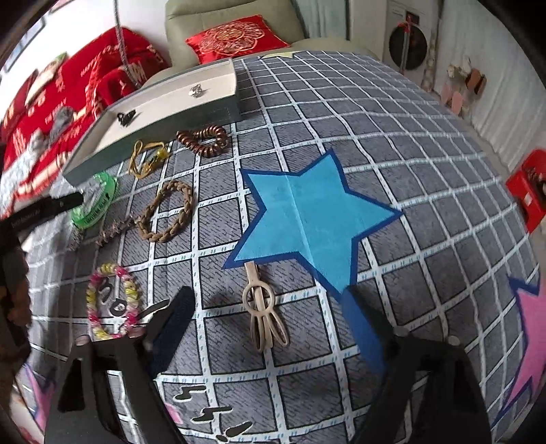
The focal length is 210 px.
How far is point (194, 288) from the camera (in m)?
0.132
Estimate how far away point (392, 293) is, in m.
0.114
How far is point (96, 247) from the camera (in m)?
0.161
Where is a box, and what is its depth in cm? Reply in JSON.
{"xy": [154, 133], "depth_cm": 20.0}
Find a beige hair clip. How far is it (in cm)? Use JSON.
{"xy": [263, 311], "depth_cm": 11.9}
